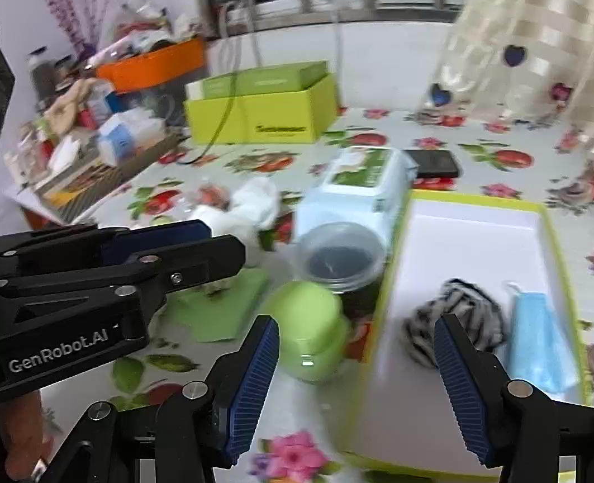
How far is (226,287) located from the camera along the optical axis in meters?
0.327

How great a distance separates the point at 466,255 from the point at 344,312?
5.79 inches

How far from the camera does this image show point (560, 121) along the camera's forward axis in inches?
17.13

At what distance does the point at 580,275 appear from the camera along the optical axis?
0.834 feet

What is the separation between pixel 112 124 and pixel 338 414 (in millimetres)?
714

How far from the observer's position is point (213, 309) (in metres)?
0.313

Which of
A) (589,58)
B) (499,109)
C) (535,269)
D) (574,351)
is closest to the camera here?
(574,351)

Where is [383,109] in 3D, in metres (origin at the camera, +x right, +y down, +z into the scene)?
(0.175, -0.278, 0.666)

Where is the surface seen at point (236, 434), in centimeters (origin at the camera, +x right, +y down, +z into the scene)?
(-1.6, 4.5, 7.1)

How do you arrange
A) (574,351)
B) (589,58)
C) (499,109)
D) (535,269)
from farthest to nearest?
(499,109)
(589,58)
(535,269)
(574,351)

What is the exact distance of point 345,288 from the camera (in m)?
0.240

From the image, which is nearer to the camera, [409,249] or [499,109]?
[409,249]

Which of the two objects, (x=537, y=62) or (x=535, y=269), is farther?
(x=537, y=62)

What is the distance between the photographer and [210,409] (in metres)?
0.077

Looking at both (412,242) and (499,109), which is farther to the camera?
(499,109)

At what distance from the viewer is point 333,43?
626 mm

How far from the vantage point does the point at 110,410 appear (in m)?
0.071

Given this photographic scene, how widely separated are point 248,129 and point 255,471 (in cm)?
55.2

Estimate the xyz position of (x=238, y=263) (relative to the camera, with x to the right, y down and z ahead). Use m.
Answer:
(-0.027, 0.010, 0.157)

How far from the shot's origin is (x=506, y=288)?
26.8cm

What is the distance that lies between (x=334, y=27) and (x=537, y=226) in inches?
21.64

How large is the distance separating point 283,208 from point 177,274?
30.8 cm
